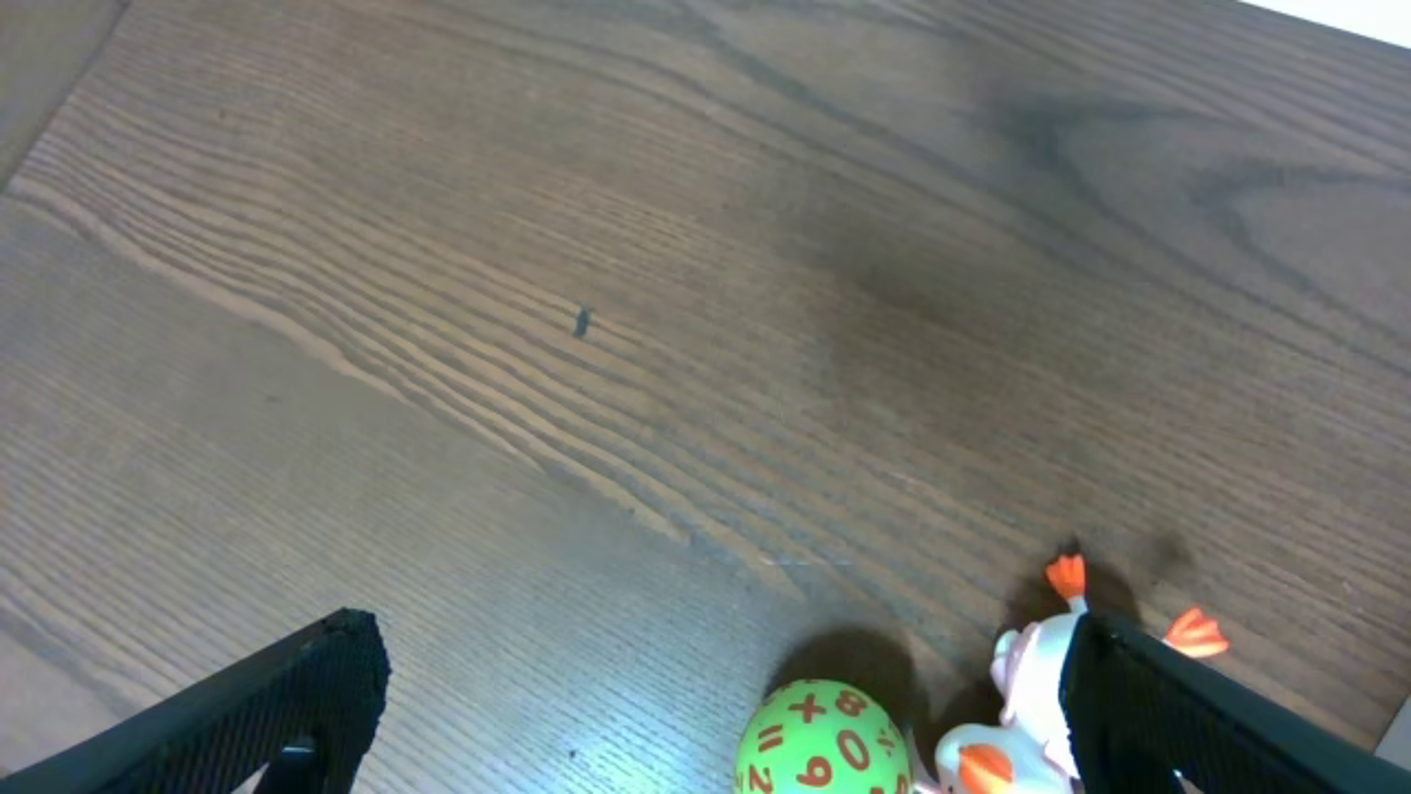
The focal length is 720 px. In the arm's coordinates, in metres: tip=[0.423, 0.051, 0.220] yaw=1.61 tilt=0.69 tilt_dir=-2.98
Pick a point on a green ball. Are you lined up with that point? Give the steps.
Green ball: at (821, 742)
Where the gripper would land if lowered straight down: (758, 591)
Offset right in the image ≈ 0.023 m
Offset up in the image ≈ -0.050 m
Image right, in the arm's axes = (cos(yaw), sin(yaw)) = (cos(1.61), sin(1.61)) = (-0.039, 0.999)
Image up, in the arm's axes = (-sin(yaw), cos(yaw)) = (-0.999, -0.039)
Move = offset right × image right + offset up × image up = 0.023 × (-0.039, 0.999) + (-0.050) × (-0.999, -0.039) = (0.049, 0.025) m
Goal = tip + move = (0.423, 0.051) + (0.049, 0.025) = (0.472, 0.076) m
Length of the move = √(0.049² + 0.025²) = 0.055 m
Lined up (within 0.02 m)? 0.055 ≥ 0.02, so no
